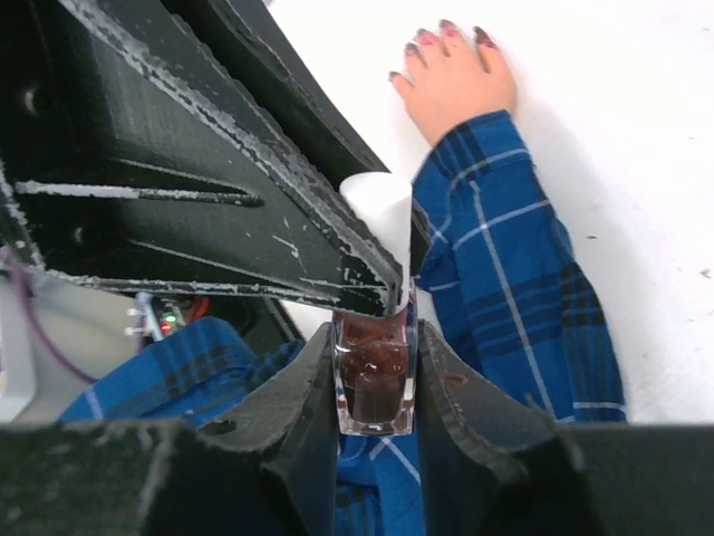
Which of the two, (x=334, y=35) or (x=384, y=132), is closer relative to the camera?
(x=384, y=132)

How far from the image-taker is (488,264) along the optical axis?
0.297 m

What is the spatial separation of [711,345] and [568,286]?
0.084m

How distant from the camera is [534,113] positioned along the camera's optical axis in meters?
0.369

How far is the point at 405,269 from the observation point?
10.8 cm

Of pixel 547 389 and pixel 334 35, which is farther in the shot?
pixel 334 35

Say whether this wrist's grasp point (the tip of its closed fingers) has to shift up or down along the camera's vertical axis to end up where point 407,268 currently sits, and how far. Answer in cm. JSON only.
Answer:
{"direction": "up", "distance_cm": 1.9}

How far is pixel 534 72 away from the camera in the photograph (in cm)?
38.2

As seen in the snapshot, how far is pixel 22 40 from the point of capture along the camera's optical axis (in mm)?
91

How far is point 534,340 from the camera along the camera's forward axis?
0.881 ft

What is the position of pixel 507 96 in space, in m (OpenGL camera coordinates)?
(0.116, 0.132, -0.366)

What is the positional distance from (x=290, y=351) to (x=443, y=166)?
0.578 feet

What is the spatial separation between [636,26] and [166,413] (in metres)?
0.416

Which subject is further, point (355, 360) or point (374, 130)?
point (374, 130)

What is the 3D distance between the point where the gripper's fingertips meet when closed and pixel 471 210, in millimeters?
184

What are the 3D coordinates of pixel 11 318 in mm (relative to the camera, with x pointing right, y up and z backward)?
(-458, -68, -662)

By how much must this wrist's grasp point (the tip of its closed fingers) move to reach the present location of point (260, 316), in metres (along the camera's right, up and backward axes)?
(-0.096, -0.026, -0.299)

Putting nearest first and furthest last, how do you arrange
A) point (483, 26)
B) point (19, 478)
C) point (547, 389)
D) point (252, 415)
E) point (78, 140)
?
1. point (19, 478)
2. point (252, 415)
3. point (78, 140)
4. point (547, 389)
5. point (483, 26)

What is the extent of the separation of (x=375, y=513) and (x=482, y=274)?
15.0cm

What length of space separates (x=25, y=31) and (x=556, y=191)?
0.320 meters

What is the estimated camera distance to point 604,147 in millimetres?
330

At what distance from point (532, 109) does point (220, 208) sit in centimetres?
33.6

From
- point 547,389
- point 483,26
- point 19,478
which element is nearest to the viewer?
point 19,478

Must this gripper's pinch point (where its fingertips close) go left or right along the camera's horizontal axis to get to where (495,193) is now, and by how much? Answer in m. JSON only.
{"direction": "right", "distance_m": 0.081}

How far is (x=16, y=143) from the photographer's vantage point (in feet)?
0.313

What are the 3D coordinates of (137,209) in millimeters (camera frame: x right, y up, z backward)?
(-49, 13, -111)

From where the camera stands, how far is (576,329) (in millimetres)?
262
